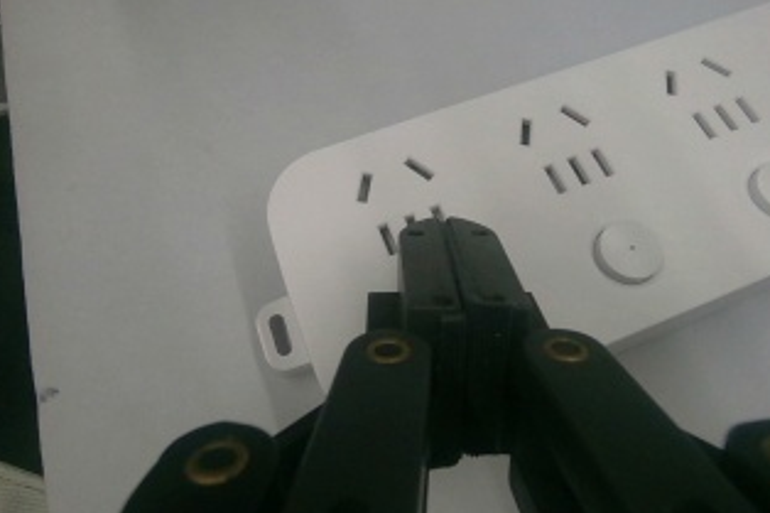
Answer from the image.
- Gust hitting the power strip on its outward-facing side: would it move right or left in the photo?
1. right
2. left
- 2. left
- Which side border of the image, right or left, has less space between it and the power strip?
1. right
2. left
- 1. right
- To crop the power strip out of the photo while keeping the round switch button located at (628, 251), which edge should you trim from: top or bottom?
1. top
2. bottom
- 1. top
